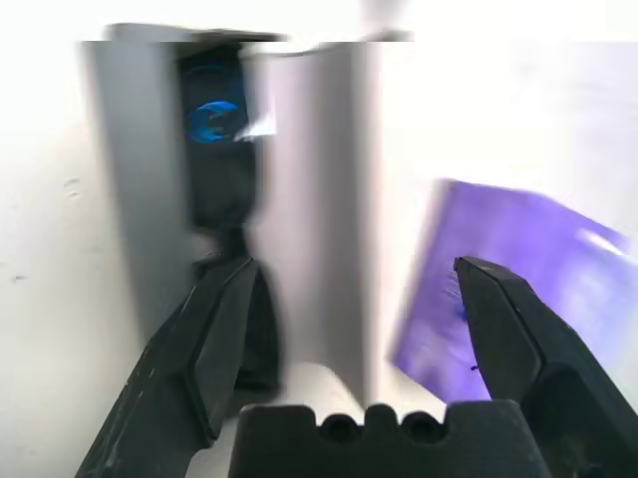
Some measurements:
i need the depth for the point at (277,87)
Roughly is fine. 16cm
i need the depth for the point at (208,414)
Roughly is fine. 8cm
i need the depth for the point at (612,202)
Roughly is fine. 33cm
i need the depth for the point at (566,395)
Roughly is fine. 7cm
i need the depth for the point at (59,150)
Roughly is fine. 13cm
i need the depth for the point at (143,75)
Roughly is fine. 12cm
